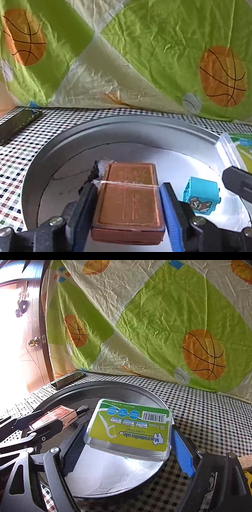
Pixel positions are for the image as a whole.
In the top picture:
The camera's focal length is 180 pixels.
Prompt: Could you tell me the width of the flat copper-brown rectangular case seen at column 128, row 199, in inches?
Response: I'd say 1.6 in.

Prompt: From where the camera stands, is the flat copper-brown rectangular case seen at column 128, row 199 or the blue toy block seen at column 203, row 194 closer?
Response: That would be the flat copper-brown rectangular case.

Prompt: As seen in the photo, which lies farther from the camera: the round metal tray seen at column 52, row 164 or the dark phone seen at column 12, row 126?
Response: It would be the dark phone.

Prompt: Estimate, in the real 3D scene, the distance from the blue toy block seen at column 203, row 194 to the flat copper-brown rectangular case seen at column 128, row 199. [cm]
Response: Estimated: 11.4 cm.

